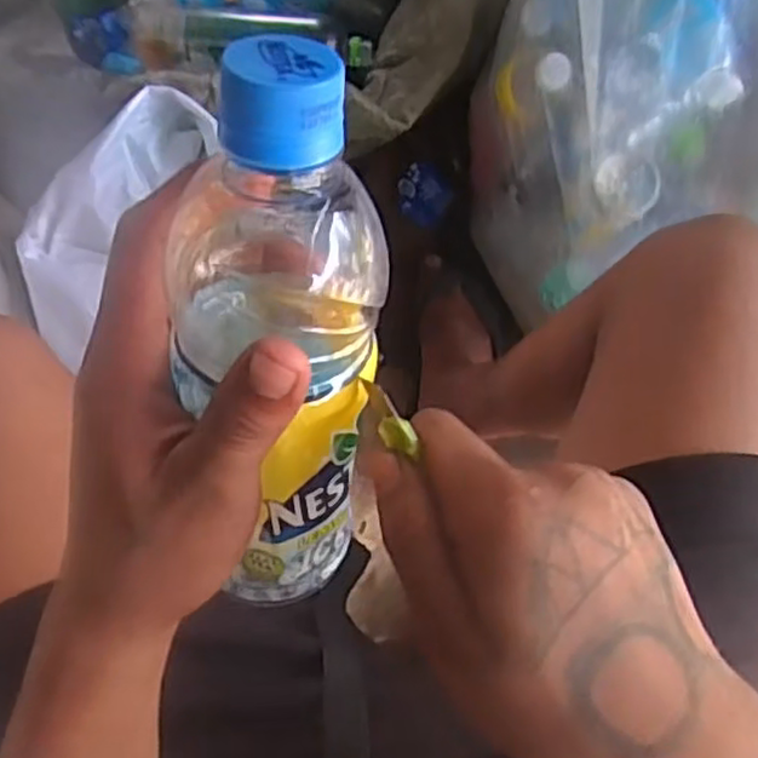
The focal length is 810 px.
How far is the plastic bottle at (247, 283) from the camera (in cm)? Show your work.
Endpoints: (276, 35), (276, 602)
Actual size: about 18.3 cm
Size in the image = 602 - 35 = 567 px
Depth = focal length * actual size / size in the image = 810 * 18.3 / 567 = 26.1 cm
